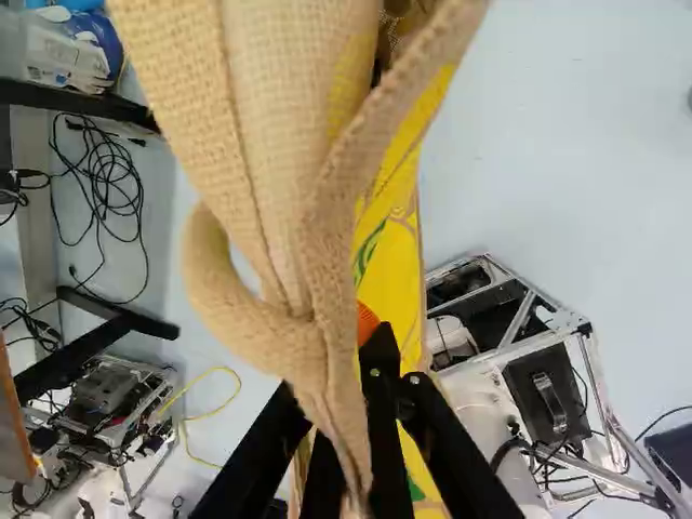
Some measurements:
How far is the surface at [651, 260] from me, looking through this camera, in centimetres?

96.5 centimetres

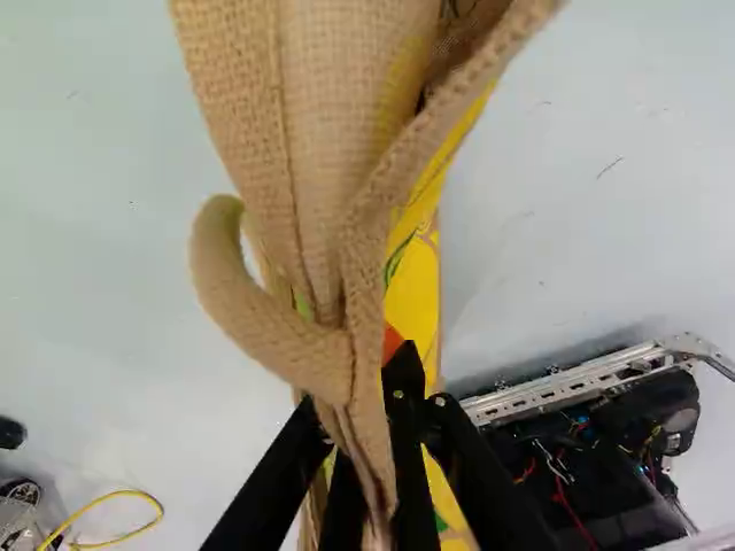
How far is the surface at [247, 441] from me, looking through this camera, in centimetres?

63.2 centimetres

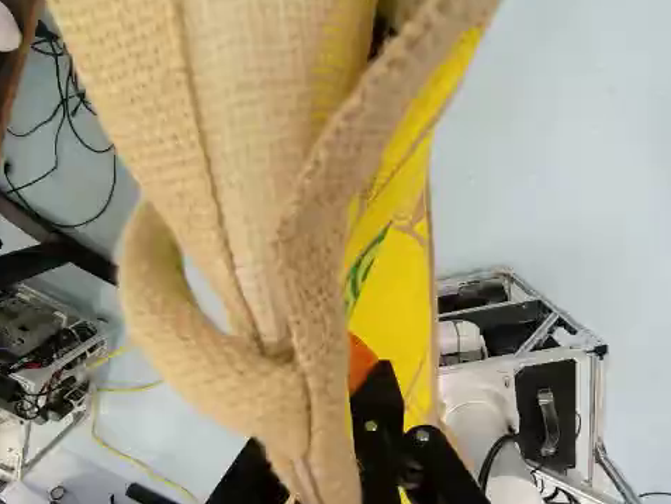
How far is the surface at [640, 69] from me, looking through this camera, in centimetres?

98.6 centimetres

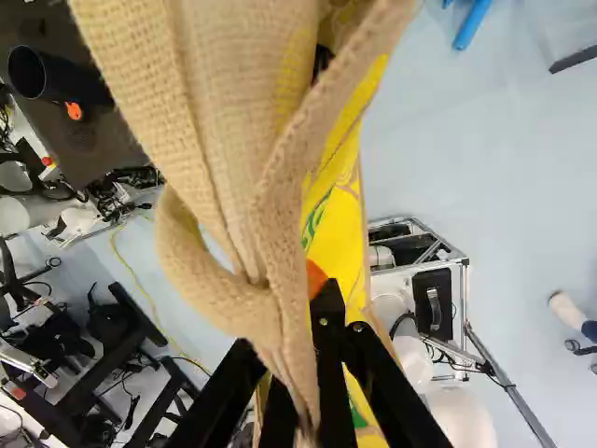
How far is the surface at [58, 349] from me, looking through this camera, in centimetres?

158.0 centimetres

